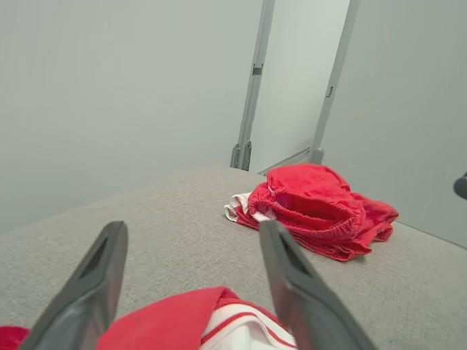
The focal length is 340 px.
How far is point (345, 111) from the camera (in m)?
1.136
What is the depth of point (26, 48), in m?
0.562
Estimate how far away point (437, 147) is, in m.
1.001
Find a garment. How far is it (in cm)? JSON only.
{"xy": [332, 220], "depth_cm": 35.2}
